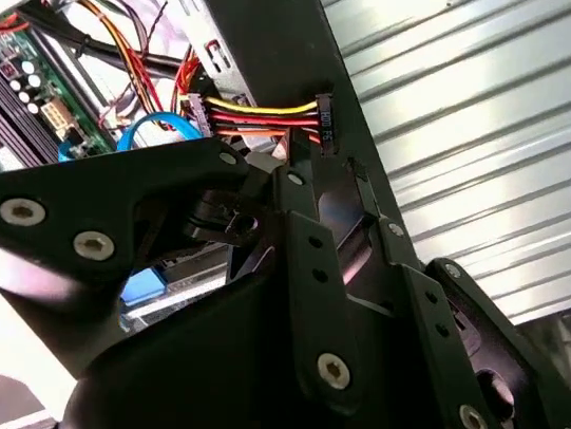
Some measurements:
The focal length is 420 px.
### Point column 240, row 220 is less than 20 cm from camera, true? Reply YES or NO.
YES

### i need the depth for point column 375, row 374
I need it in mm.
78 mm

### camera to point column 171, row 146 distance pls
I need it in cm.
10.4 cm

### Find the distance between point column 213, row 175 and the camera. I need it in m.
0.103 m

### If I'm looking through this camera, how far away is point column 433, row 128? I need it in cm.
35.1 cm

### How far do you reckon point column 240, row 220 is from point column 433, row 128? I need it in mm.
287 mm

